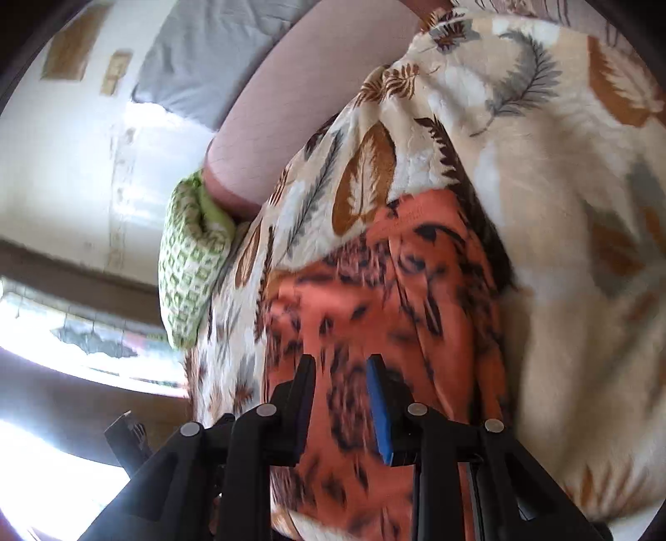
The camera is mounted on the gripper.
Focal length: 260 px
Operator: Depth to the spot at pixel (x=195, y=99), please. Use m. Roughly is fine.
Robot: 0.46 meters.
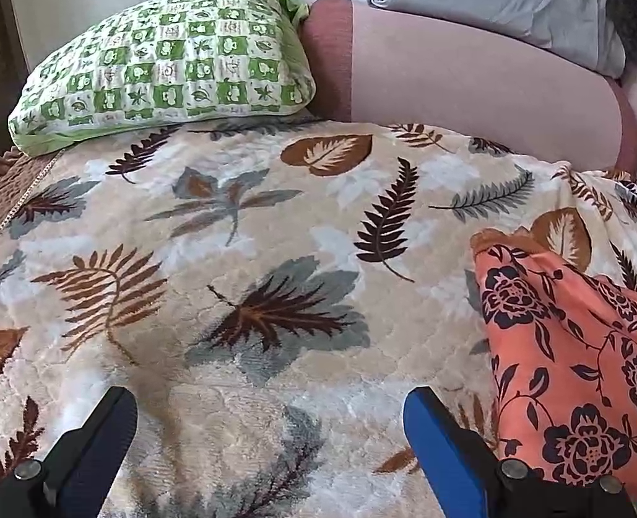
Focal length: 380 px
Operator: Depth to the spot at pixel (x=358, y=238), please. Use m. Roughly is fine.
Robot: 0.41 meters.
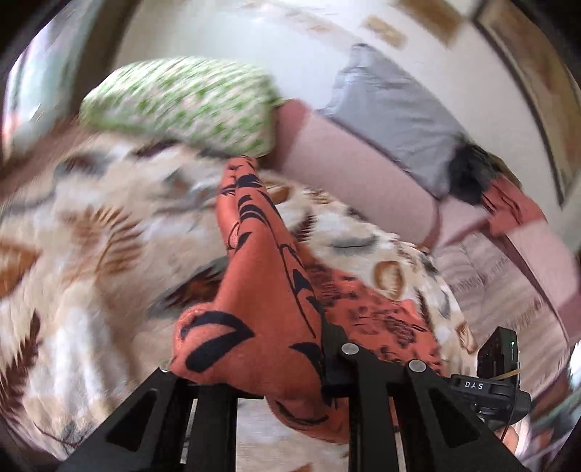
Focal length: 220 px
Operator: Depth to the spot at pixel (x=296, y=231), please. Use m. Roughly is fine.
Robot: 0.45 meters.
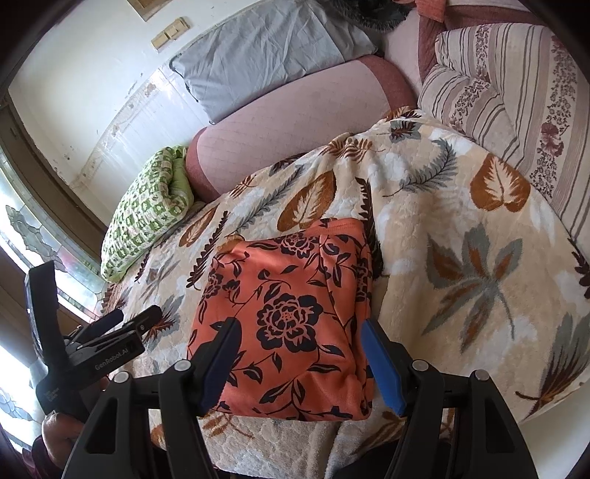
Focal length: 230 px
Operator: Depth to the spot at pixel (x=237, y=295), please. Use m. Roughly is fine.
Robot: 0.30 meters.
